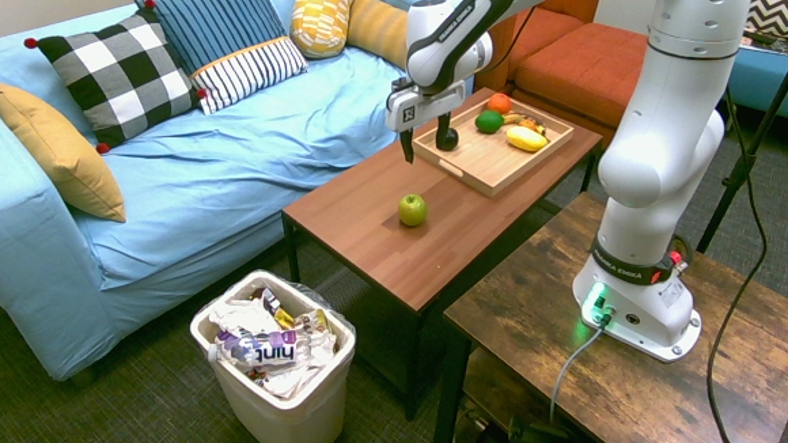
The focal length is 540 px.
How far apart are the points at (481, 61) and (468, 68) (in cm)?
4.1
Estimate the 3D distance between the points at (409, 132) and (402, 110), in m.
0.068
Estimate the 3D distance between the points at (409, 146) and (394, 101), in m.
0.122
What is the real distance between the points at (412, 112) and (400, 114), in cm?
3.3
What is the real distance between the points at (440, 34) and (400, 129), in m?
0.266
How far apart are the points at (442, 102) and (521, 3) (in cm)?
35.8
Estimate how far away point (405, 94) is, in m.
1.100
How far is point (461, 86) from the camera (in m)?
1.170
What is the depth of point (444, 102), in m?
1.166
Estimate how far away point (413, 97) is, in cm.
109.9
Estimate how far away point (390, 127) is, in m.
1.112
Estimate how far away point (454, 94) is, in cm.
117.5
